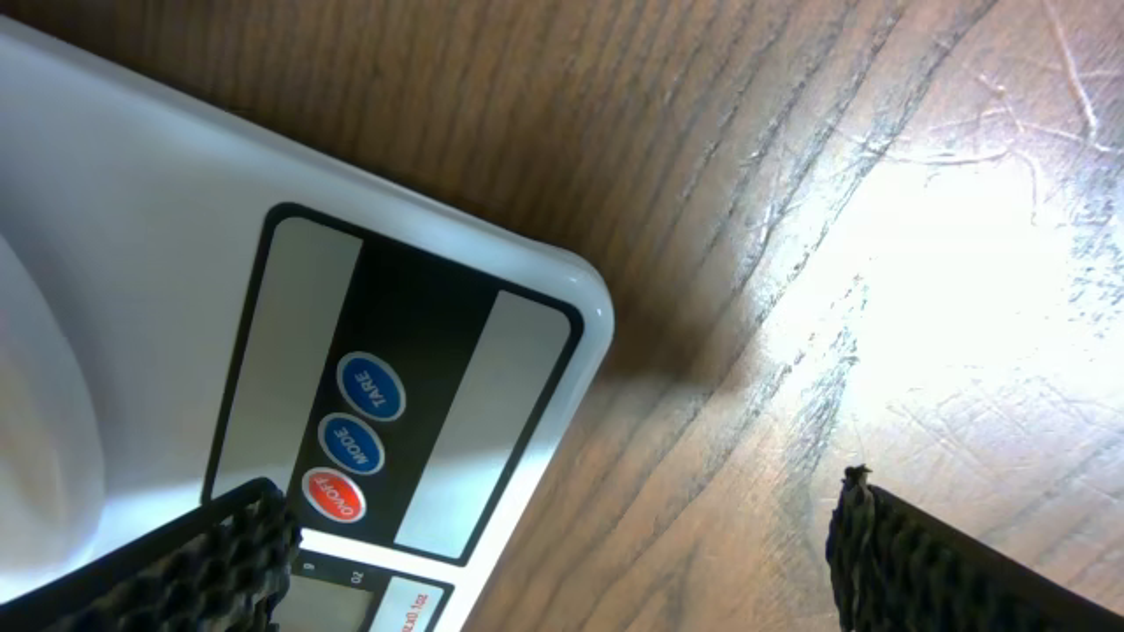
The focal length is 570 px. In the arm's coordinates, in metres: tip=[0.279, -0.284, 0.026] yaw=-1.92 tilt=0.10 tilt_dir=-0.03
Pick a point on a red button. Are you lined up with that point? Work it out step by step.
Red button: at (334, 494)
Spot straight below the gripper: (564, 448)
Offset right in the picture ≈ -0.047 m
Offset up in the picture ≈ -0.010 m
Picture right, in the arm's axes = (cos(yaw), sin(yaw)) = (cos(-1.92), sin(-1.92)) = (-0.342, -0.940)
Picture up, in the arm's axes = (-sin(yaw), cos(yaw)) = (0.940, -0.342)
Move = offset right × picture right + offset up × picture up = -0.047 × (-0.342, -0.940) + (-0.010) × (0.940, -0.342) = (0.007, 0.048) m
Target = tip + move = (0.279, -0.284) + (0.007, 0.048) = (0.286, -0.236) m
Distance to move = √(0.007² + 0.048²) = 0.049 m
Lined up (within 0.02 m)? 0.049 ≥ 0.02, so no
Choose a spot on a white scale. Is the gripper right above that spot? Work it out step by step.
White scale: at (338, 343)
Spot straight below the gripper: (564, 448)
Offset right in the picture ≈ -0.040 m
Offset up in the picture ≈ 0.026 m
Picture right, in the arm's axes = (cos(yaw), sin(yaw)) = (cos(-1.92), sin(-1.92)) = (-0.342, -0.940)
Picture up, in the arm's axes = (-sin(yaw), cos(yaw)) = (0.940, -0.342)
Move = offset right × picture right + offset up × picture up = -0.040 × (-0.342, -0.940) + 0.026 × (0.940, -0.342) = (0.038, 0.029) m
Target = tip + move = (0.279, -0.284) + (0.038, 0.029) = (0.317, -0.255) m
Distance to move = √(0.038² + 0.029²) = 0.048 m
Lined up (within 0.02 m)? 0.048 ≥ 0.02, so no
